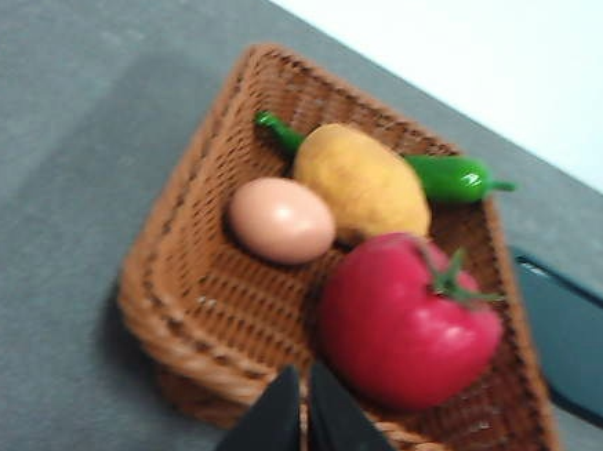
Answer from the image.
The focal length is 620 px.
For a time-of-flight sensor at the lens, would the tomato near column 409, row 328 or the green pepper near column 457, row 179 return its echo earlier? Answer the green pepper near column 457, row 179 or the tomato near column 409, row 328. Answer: The tomato
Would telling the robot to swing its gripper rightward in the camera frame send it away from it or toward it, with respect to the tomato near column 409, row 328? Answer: Toward it
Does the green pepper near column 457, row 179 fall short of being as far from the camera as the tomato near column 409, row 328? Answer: No
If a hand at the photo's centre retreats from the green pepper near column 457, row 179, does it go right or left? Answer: Left
